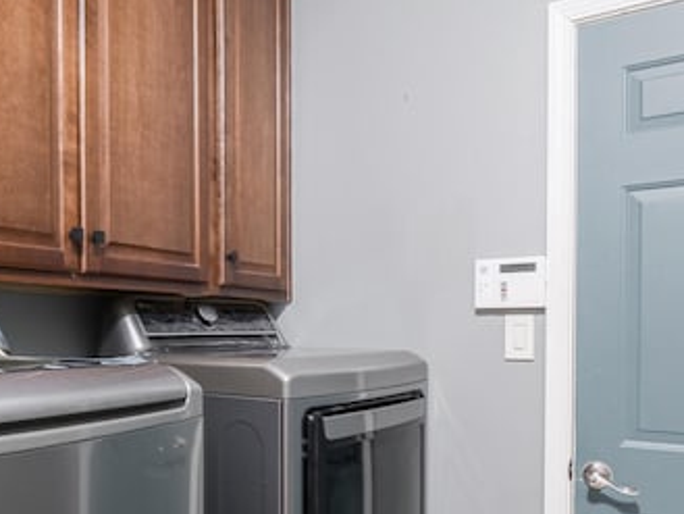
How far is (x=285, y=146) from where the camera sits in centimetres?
236

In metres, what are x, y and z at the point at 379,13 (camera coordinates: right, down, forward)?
(0.11, -0.75, 2.28)

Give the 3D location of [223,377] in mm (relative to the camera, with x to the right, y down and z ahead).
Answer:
(-268, 274, 1510)

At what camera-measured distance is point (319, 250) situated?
2.31 meters

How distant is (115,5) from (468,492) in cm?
161

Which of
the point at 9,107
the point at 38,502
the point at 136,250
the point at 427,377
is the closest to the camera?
the point at 38,502

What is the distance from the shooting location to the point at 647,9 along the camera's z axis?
6.12 ft

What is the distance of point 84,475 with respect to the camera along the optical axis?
94 cm

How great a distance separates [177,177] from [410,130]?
2.42 ft

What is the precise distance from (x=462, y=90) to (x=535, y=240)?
50cm

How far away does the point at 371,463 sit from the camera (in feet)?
5.60

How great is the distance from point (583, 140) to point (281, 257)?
972mm

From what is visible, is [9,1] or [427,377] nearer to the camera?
[9,1]

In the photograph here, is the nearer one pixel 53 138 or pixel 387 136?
pixel 53 138

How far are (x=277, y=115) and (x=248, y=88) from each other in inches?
6.5

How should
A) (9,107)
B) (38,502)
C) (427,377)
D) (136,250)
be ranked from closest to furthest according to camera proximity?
(38,502) < (9,107) < (136,250) < (427,377)

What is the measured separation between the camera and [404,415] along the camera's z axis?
1.86 metres

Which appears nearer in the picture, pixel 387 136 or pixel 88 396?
pixel 88 396

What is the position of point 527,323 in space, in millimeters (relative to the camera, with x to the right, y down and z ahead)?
(511, 192, 1936)

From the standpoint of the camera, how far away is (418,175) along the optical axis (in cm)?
216

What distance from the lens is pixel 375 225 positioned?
7.26 feet

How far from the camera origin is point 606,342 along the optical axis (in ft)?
6.02

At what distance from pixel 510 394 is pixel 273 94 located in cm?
121
